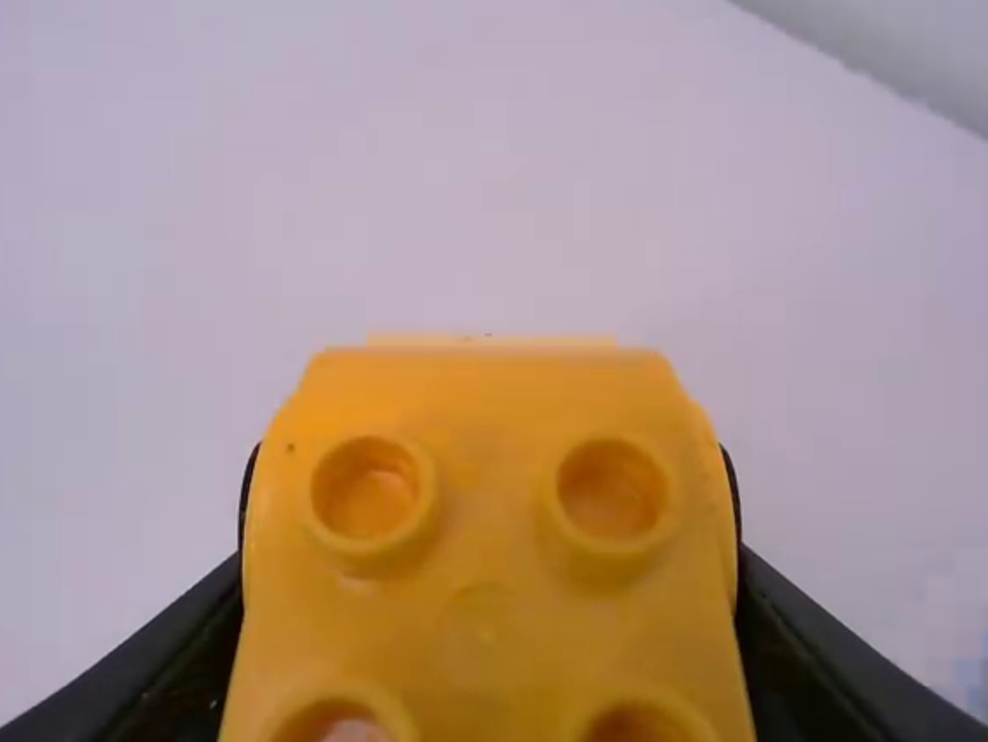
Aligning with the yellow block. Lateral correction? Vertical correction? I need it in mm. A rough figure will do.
right by 0 mm and up by 29 mm
